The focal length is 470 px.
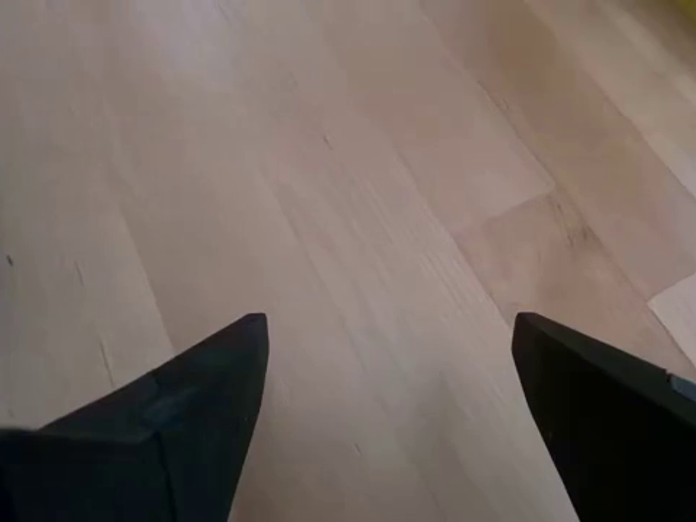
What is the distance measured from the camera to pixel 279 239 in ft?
0.495

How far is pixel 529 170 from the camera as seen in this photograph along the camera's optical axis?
0.173 m

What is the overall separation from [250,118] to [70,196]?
0.065m

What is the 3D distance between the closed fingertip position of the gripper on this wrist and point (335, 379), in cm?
3.3

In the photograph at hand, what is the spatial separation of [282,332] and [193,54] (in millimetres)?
115

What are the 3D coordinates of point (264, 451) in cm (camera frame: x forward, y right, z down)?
(12.5, -2.3, 5.1)

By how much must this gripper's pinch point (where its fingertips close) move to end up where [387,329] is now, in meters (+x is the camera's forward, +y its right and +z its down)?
(0.033, 0.002, 0.003)

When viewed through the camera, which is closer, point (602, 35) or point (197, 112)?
point (197, 112)

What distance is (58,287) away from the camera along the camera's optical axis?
13.7 cm

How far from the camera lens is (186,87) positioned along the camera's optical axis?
0.171 m

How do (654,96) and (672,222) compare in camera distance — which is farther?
(654,96)

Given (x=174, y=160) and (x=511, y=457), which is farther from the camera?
(x=174, y=160)

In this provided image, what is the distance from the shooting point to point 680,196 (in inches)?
6.89

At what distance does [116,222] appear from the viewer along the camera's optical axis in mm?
147

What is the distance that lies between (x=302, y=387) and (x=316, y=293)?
0.095 ft

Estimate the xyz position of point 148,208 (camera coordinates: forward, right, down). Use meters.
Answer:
(0.150, -0.065, -0.017)

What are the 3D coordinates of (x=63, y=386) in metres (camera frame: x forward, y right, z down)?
(0.126, -0.078, 0.034)

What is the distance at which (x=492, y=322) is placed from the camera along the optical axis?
0.482 ft

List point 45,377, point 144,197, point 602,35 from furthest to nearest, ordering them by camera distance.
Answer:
1. point 602,35
2. point 144,197
3. point 45,377

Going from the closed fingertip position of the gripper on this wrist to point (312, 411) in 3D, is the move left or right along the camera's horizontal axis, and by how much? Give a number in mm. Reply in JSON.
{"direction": "left", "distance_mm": 20}

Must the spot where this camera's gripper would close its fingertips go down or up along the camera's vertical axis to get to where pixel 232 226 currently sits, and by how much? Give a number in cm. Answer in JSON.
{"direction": "up", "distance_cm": 2.9}

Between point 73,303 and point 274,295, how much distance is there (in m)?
0.059

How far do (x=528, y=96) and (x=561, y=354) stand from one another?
0.449 ft

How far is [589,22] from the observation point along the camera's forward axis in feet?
0.689

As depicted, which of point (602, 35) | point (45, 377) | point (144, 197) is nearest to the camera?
point (45, 377)

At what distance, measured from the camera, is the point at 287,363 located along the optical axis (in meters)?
0.135

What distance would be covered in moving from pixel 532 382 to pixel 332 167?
0.325 ft
